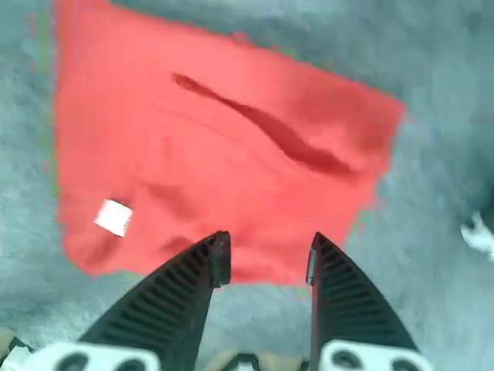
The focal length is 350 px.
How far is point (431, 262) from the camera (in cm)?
23.3
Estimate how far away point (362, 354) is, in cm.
7.1
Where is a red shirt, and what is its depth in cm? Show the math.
Location: (209, 148)
Edges: (55, 134), (390, 154)
Span in pixels = √((390 − 55)² + (154 − 134)²) = 336 px
Actual span ≈ 19.0 cm
Depth = focal length × actual span / span in pixels = 350 × 19.0 / 336 = 19.8 cm
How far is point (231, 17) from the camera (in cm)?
17.6
